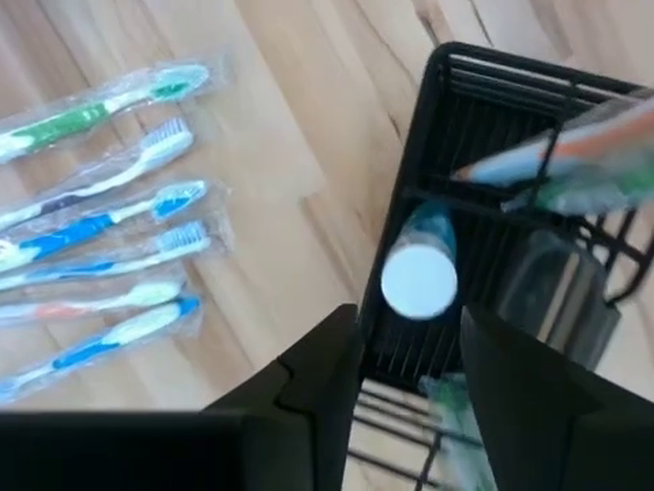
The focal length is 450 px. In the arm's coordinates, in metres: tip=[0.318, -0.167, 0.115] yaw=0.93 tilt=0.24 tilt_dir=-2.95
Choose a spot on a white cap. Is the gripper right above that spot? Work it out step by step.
White cap: at (418, 278)
Going straight down, the gripper lands at: (417, 294)
Error right in the image ≈ 0.000 m
Error up in the image ≈ 0.005 m
Image right, in the arm's axes = (cos(yaw), sin(yaw)) = (cos(0.93), sin(0.93)) = (0.598, 0.802)
Image up, in the arm's axes = (-sin(yaw), cos(yaw)) = (-0.802, 0.598)
Move = error right × image right + error up × image up = 0.000 × (0.598, 0.802) + 0.005 × (-0.802, 0.598) = (-0.004, 0.003) m
Target = tip + move = (0.318, -0.167) + (-0.004, 0.003) = (0.314, -0.164) m
Distance to move = √((-0.004)² + 0.003²) = 0.005 m
Lined up (within 0.02 m)? 0.005 < 0.02, so yes
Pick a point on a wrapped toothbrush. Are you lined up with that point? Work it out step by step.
Wrapped toothbrush: at (620, 153)
Going straight down, the gripper lands at: (417, 294)
Error right in the image ≈ 0.050 m
Error up in the image ≈ 0.041 m
Image right, in the arm's axes = (cos(yaw), sin(yaw)) = (cos(0.93), sin(0.93)) = (0.598, 0.802)
Image up, in the arm's axes = (-sin(yaw), cos(yaw)) = (-0.802, 0.598)
Move = error right × image right + error up × image up = 0.050 × (0.598, 0.802) + 0.041 × (-0.802, 0.598) = (-0.003, 0.065) m
Target = tip + move = (0.318, -0.167) + (-0.003, 0.065) = (0.315, -0.102) m
Distance to move = √((-0.003)² + 0.065²) = 0.065 m
Lined up (within 0.02 m)? 0.065 ≥ 0.02, so no
